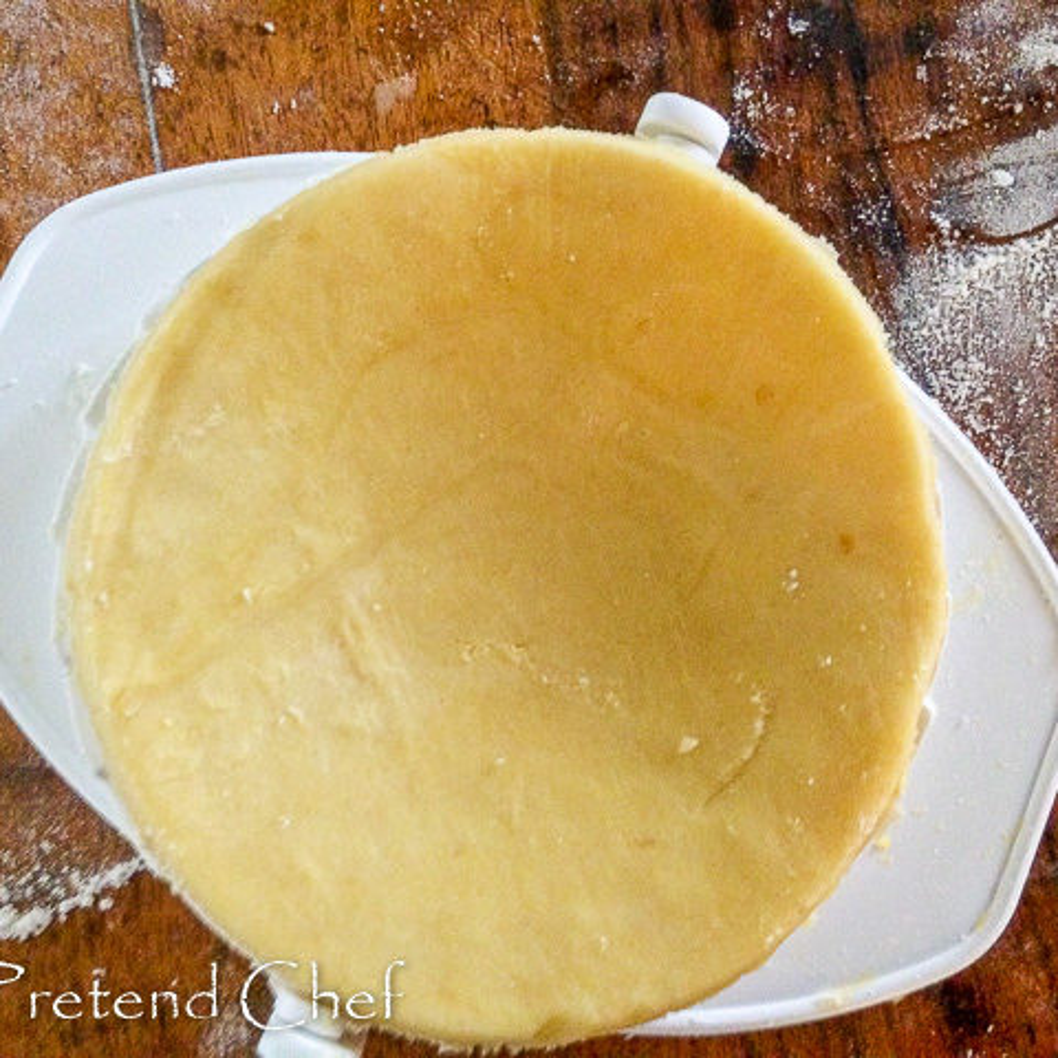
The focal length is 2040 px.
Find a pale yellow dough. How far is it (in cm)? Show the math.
Position in the image: (510, 580)
Endpoints: (430, 1037), (589, 137)
Size in pixels = √((589 − 430)² + (1037 − 137)²) = 914 px
True size ≈ 12.5 cm
Depth = focal length × true size / size in pixels = 2040 × 12.5 / 914 = 27.9 cm
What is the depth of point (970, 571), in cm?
34.3
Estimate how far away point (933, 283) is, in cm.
36.1
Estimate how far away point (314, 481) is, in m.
0.276
